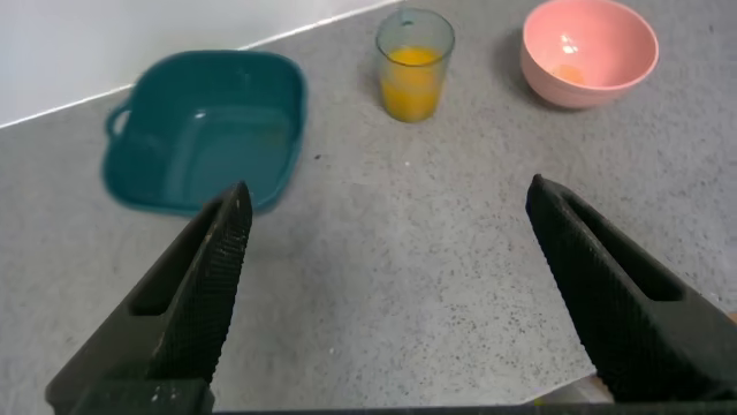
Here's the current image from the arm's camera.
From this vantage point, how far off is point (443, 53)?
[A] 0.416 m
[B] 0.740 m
A
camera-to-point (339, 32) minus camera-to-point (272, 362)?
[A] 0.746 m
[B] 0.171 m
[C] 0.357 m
B
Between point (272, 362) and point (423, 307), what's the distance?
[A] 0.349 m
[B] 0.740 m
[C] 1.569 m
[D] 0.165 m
D
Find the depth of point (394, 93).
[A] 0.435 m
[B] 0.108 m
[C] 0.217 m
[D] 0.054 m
A
